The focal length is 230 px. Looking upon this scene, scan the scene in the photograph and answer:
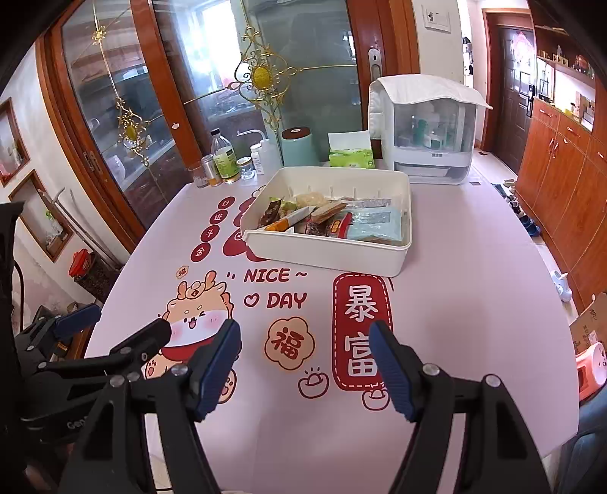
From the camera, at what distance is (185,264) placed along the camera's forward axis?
498 mm

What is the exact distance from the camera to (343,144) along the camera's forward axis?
60.1cm

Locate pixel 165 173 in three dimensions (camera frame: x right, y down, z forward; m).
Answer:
(-0.615, -0.394, 0.847)

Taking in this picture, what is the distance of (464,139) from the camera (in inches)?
16.67

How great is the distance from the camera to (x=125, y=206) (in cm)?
98.1

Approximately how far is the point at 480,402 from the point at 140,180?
1270 millimetres

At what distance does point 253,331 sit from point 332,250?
0.602ft

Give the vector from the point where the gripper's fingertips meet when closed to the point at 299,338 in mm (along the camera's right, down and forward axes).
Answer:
(-9, 81, 213)

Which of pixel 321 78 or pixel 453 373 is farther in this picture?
pixel 321 78

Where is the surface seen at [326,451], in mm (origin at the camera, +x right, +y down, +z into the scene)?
(28, 243, 224)

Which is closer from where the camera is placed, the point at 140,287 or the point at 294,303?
the point at 294,303

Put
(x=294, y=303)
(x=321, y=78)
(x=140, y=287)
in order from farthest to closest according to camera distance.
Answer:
(x=321, y=78)
(x=140, y=287)
(x=294, y=303)

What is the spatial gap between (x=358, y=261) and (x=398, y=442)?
0.930 ft

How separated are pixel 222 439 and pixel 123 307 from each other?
415 millimetres

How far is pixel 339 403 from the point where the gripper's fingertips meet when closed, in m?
0.211

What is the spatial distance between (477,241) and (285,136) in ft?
1.848

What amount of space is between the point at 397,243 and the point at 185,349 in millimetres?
401

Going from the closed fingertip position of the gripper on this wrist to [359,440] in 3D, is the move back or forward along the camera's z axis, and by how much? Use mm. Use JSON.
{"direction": "forward", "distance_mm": 98}

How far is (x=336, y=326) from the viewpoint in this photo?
345mm

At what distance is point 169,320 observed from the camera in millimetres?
401

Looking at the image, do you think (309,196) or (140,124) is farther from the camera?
(140,124)

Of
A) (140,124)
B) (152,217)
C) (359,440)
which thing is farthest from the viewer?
(152,217)

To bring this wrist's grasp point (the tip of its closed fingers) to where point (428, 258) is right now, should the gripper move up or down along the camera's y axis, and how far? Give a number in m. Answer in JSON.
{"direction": "up", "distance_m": 0.042}

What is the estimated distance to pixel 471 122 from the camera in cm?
38.4

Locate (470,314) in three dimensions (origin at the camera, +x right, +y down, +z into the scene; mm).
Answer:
(276, 87, 305)

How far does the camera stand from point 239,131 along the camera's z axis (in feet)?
2.214

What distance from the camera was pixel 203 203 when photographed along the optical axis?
0.672 m
